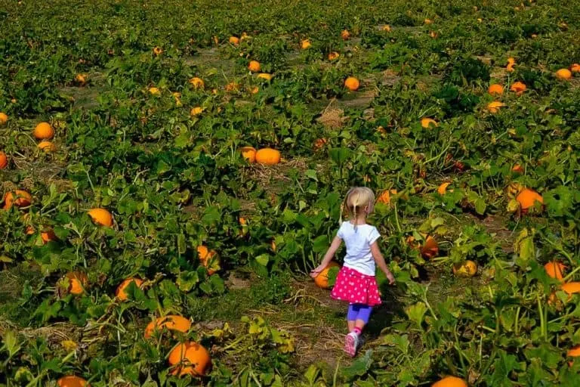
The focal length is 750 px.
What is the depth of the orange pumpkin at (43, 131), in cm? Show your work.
Endpoints: (33, 130), (54, 130)
Actual span ~ 23.4 cm
Apparent span = 54 - 33 = 21 px
Depth = focal length * actual span / apparent span = 750 * 23.4 / 21 = 835.7 cm
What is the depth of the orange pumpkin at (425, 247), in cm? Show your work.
Endpoints: (410, 235), (435, 256)
Actual span ~ 24.1 cm
Apparent span = sqrt((435 - 410)**2 + (256 - 235)**2) = 33 px
Depth = focal length * actual span / apparent span = 750 * 24.1 / 33 = 547.7 cm
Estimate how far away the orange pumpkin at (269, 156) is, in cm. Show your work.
Endpoints: (255, 156), (281, 156)
Actual span ~ 26.5 cm
Apparent span = 281 - 255 = 26 px
Depth = focal length * actual span / apparent span = 750 * 26.5 / 26 = 764.4 cm
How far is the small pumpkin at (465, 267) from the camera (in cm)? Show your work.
Endpoints: (453, 268), (477, 268)
Actual span ~ 17.7 cm
Apparent span = 477 - 453 = 24 px
Depth = focal length * actual span / apparent span = 750 * 17.7 / 24 = 553.1 cm
